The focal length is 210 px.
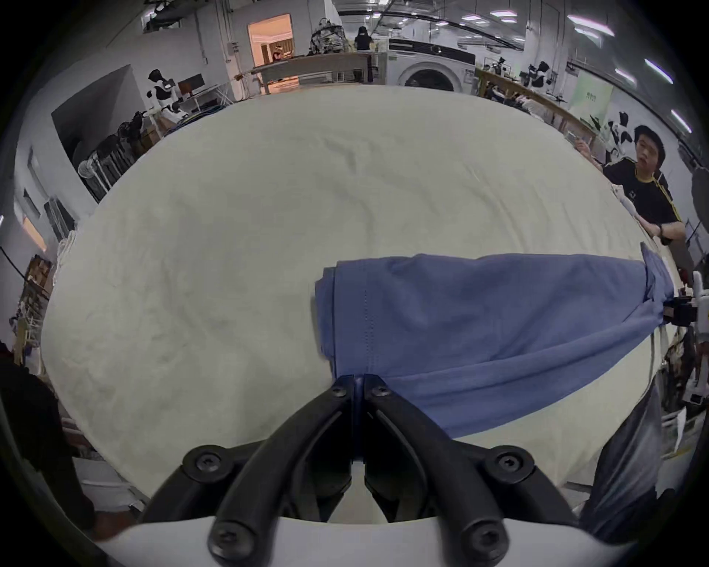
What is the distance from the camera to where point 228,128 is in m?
0.333

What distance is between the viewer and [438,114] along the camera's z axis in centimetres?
33.8

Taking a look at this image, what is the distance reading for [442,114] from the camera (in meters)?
0.339

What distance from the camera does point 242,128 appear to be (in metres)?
0.322

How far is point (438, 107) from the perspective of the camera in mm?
363

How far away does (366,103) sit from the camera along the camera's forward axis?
0.358 meters

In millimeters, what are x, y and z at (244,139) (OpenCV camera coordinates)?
(-207, -271, 297)

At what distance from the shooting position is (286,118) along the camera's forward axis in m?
0.322

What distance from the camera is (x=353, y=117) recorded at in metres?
0.308

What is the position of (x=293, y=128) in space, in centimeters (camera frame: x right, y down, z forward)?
(-10.8, -27.5, 29.5)

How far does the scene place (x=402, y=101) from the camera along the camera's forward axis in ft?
1.211

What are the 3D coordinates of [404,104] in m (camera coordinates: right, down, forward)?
(0.115, -0.414, 0.360)
